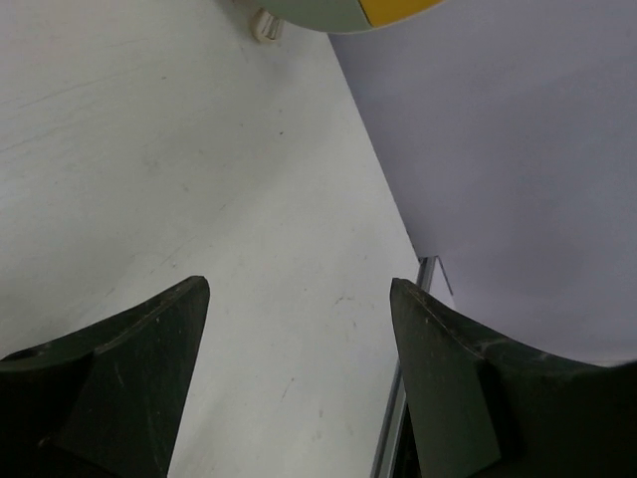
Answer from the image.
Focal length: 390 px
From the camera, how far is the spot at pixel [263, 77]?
32.4 cm
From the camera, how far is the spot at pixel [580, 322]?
65.4 cm
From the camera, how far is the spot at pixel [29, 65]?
17.0 cm
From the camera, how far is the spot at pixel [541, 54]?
45.6 cm
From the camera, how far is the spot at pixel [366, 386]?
39.0 cm
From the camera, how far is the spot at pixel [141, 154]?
21.2 cm
